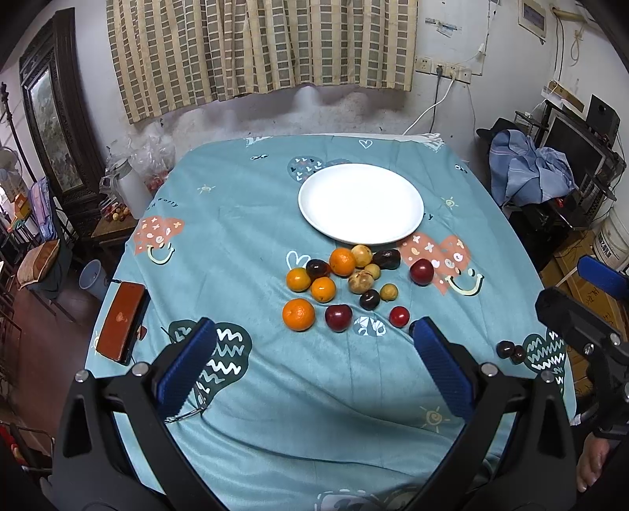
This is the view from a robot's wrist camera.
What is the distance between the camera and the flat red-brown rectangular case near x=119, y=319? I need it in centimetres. 31.2
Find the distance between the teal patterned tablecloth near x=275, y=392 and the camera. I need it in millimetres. 275
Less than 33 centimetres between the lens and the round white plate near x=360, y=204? nope
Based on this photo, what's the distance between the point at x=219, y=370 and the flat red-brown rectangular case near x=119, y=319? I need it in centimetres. 21.8
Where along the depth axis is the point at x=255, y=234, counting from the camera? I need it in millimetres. 460
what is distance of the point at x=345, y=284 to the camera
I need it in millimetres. 386
